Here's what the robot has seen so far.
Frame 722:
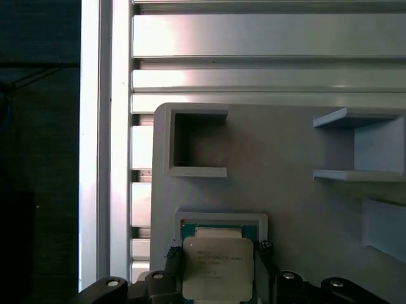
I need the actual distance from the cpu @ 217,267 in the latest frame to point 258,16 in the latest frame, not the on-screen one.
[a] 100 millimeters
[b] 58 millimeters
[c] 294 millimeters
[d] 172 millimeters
[d] 172 millimeters
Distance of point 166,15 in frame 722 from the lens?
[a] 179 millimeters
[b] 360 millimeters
[a] 179 millimeters
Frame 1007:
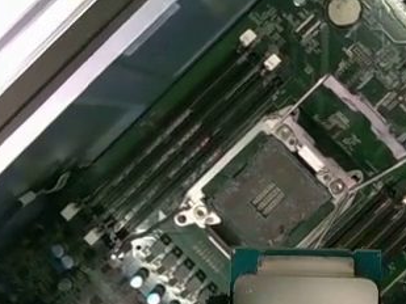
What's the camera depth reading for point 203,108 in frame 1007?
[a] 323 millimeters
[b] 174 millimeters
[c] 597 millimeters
[a] 323 millimeters
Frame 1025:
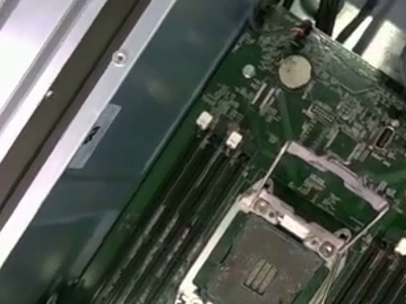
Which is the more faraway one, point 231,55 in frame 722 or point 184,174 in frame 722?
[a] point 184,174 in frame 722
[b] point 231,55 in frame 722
[b] point 231,55 in frame 722
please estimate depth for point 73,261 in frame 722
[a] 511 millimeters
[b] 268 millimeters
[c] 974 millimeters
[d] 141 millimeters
[c] 974 millimeters
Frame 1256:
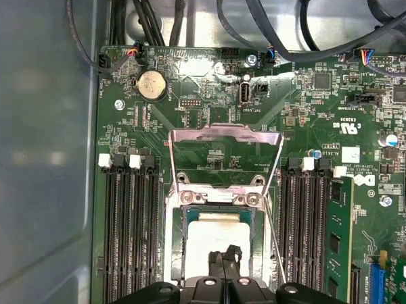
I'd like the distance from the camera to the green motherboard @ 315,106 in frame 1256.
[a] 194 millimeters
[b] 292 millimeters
[a] 194 millimeters
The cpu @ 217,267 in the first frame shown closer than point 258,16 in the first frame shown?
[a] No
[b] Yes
[b] Yes
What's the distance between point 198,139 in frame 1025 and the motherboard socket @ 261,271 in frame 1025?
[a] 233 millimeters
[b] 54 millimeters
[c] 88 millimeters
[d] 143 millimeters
[c] 88 millimeters
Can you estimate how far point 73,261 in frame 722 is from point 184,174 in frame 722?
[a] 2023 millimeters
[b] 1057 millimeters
[b] 1057 millimeters
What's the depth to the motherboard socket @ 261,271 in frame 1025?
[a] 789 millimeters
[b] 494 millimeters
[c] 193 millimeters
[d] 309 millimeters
[d] 309 millimeters
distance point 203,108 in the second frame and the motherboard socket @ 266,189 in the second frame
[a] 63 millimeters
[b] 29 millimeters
[a] 63 millimeters
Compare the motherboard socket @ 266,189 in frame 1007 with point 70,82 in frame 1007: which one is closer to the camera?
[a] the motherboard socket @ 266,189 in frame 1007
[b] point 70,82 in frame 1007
[b] point 70,82 in frame 1007
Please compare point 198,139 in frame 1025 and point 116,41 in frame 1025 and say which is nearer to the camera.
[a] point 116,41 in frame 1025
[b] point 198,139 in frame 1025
[a] point 116,41 in frame 1025
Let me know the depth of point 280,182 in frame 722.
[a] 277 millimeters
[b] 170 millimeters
[b] 170 millimeters
